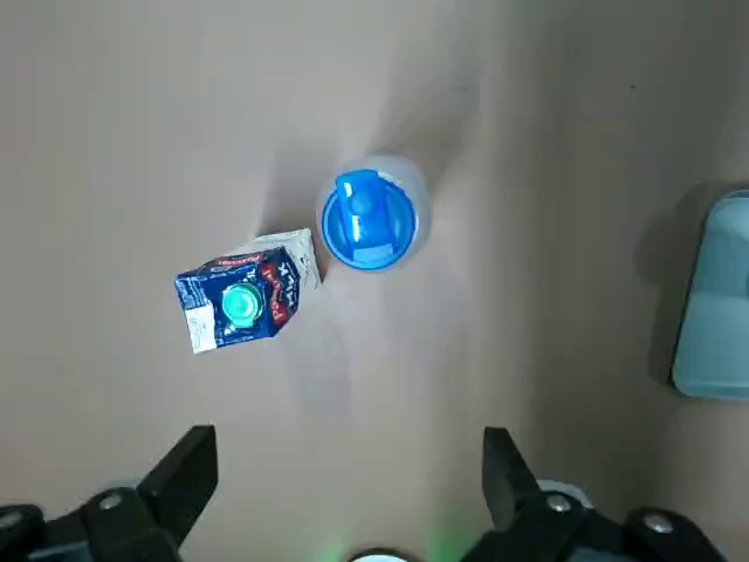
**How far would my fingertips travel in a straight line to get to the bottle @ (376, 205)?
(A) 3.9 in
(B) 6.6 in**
(B) 6.6 in

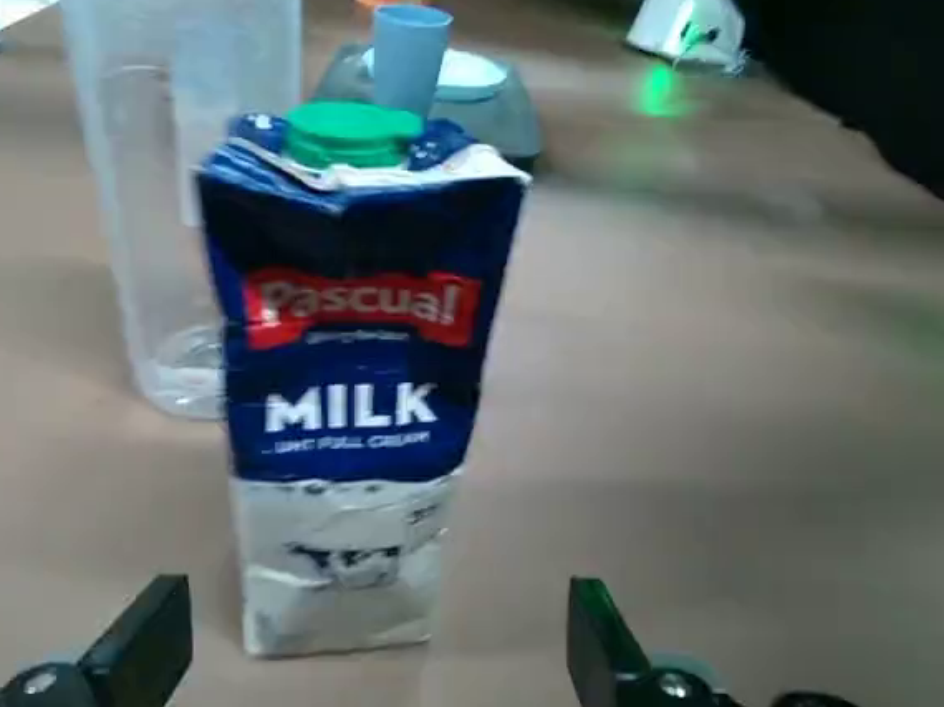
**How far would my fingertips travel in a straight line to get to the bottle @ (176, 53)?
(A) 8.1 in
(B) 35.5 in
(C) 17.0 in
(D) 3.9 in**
(A) 8.1 in

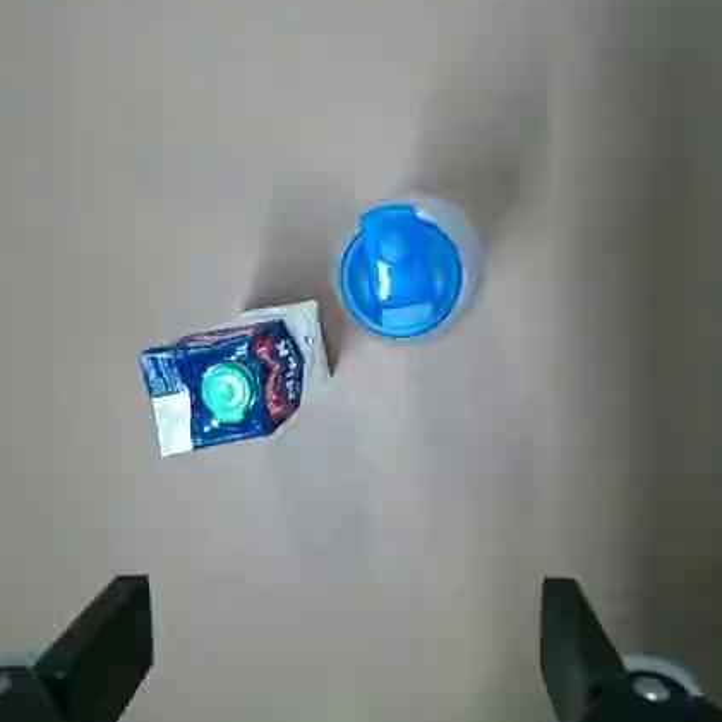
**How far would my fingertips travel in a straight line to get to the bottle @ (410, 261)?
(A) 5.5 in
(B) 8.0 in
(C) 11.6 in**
(B) 8.0 in

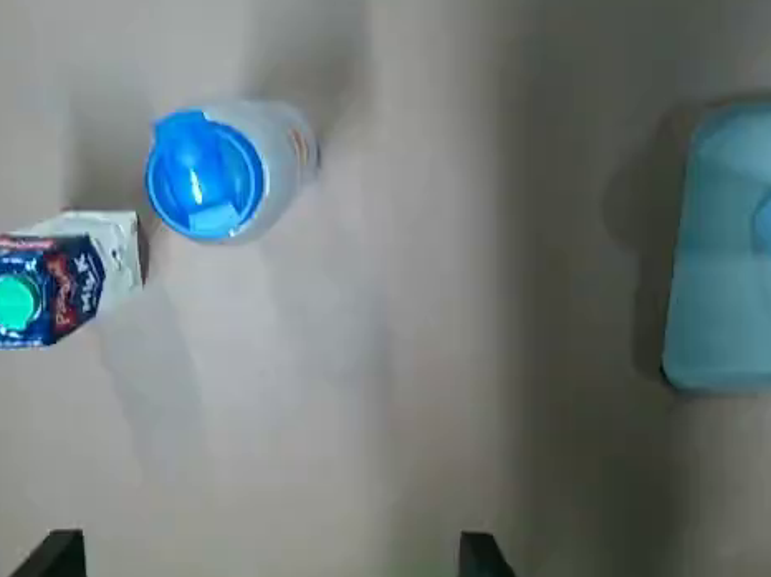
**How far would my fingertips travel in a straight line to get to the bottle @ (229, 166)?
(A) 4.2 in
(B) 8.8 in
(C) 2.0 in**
(B) 8.8 in

